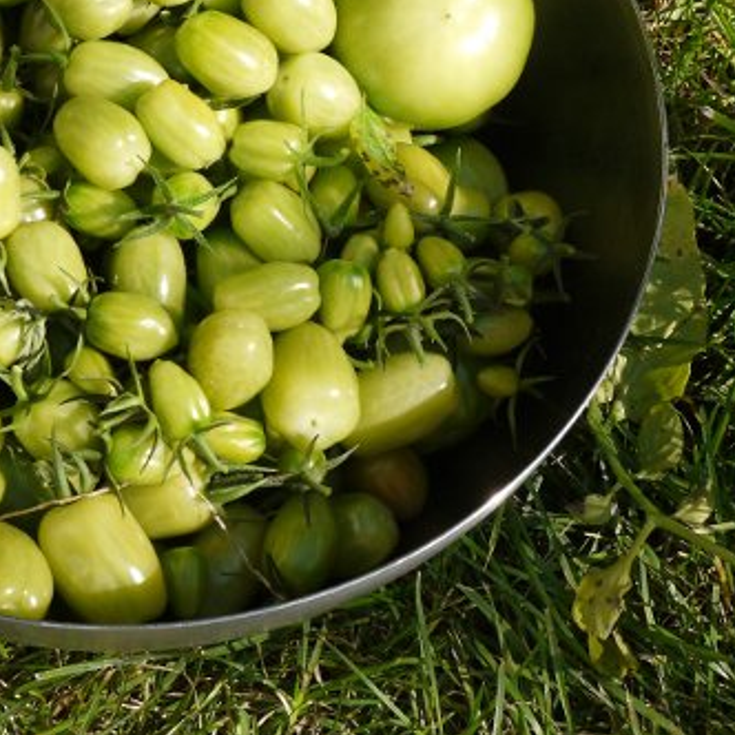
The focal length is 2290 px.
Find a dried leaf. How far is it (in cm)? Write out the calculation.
Location: (665, 317)
Opposite edges: (640, 419), (689, 195)
Size in pixels = sqrt((689 - 640)^2 + (419 - 195)^2) = 229 px
Actual size ≈ 7.6 cm
Distance = focal length * actual size / size in pixels = 2290 * 7.6 / 229 = 76.0 cm
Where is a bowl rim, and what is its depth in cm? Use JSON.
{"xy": [54, 625], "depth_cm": 61.8}
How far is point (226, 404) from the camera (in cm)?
65.1
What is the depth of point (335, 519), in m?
0.66
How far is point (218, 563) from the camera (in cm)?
66.4
